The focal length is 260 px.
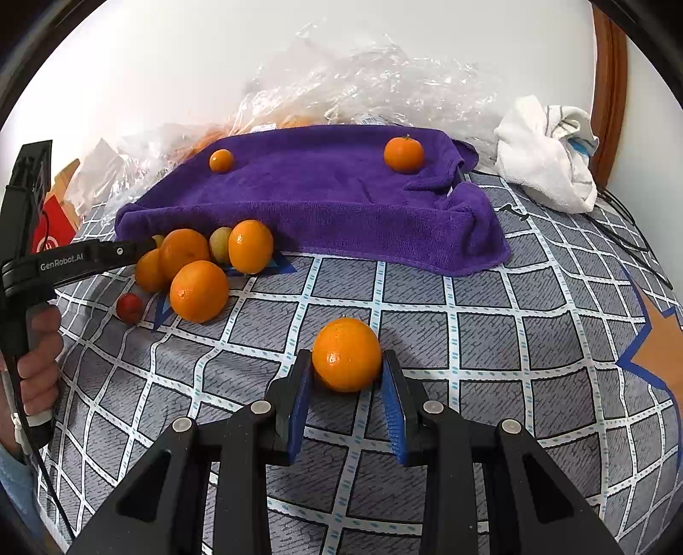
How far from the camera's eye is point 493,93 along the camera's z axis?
0.28 meters

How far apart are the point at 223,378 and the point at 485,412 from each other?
0.13 metres

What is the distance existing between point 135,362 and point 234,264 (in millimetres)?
99

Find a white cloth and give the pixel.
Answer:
(547, 154)

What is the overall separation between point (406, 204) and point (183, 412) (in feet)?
0.70

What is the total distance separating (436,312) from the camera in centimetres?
14.1

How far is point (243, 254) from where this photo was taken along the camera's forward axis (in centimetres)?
15.9

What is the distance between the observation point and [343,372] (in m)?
0.10

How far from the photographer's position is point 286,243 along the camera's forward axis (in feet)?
0.59

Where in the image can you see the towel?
[325,201]

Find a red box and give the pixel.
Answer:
(53, 226)

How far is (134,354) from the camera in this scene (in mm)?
132

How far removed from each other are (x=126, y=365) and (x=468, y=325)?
0.718 feet

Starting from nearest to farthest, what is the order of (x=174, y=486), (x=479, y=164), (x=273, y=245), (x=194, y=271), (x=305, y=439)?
(x=174, y=486)
(x=305, y=439)
(x=194, y=271)
(x=273, y=245)
(x=479, y=164)

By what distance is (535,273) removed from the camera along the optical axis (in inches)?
5.87

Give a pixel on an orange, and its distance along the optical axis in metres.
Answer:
(347, 355), 0.103 metres

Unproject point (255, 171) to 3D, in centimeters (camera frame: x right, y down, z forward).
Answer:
(-11.2, -14.6, 28.6)

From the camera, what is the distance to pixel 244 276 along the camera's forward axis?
17.5cm

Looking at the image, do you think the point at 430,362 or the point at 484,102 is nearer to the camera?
the point at 430,362

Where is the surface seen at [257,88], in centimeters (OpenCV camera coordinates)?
(-15.6, -35.4, 33.9)

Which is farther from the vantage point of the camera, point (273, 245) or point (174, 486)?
point (273, 245)
